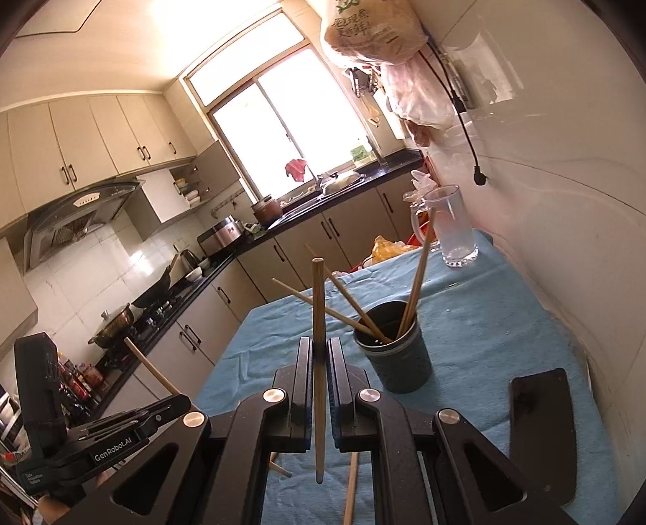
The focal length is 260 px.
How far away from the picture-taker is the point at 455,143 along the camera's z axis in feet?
2.260

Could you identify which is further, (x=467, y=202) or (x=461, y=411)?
(x=467, y=202)

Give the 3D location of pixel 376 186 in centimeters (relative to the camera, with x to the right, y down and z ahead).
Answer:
(31.7, -44.9, 145.1)

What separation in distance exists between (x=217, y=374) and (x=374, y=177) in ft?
4.414

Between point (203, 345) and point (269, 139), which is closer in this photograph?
point (203, 345)

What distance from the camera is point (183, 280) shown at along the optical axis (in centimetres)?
175.3

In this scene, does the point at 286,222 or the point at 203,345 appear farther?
the point at 286,222

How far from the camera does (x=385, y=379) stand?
0.297m

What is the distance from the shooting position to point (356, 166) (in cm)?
195.8

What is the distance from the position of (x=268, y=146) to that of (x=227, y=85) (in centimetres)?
76.6

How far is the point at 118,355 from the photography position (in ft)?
3.164

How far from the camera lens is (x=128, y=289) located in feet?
4.630

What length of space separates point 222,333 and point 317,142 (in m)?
1.630

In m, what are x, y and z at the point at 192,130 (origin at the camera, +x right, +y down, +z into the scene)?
(-1.205, -1.261, 1.955)

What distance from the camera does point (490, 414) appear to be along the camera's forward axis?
7.90 inches

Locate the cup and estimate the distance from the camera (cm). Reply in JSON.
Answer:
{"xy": [397, 361], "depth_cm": 27.0}

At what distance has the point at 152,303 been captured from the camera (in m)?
1.323

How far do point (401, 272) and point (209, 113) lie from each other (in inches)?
93.16
